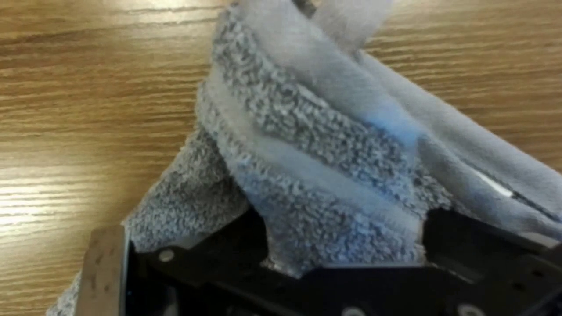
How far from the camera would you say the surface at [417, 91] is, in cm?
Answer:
12.3 cm.
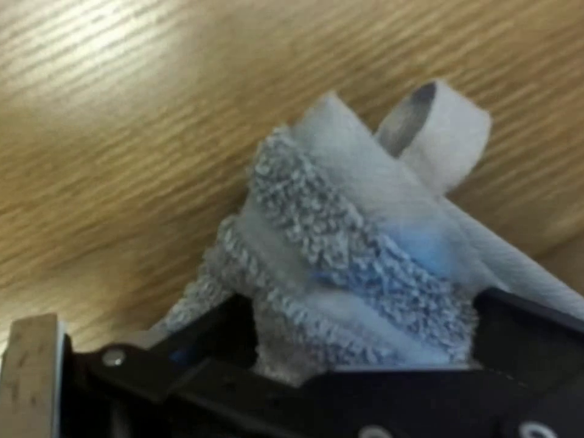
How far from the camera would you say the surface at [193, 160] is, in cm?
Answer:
13.2 cm.
